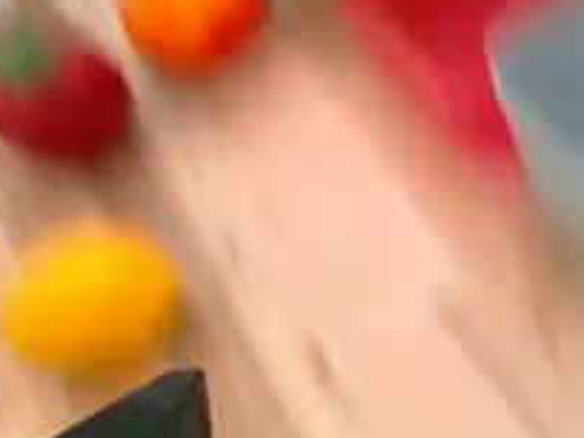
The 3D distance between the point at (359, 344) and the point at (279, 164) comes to 10.9 centimeters.
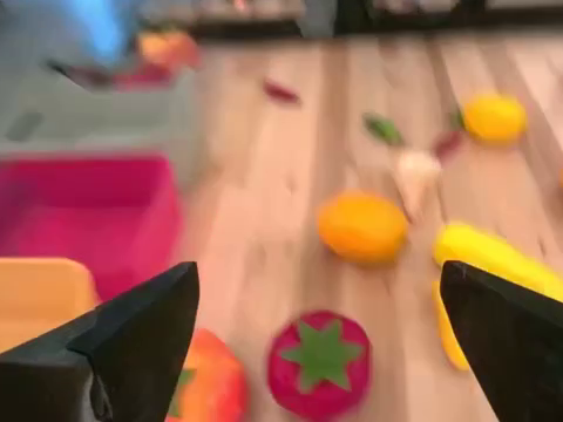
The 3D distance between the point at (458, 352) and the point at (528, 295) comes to 20.6 centimeters.
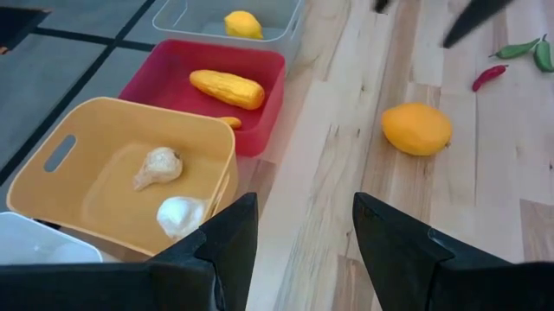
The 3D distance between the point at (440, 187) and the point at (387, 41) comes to 25.2 centimeters.
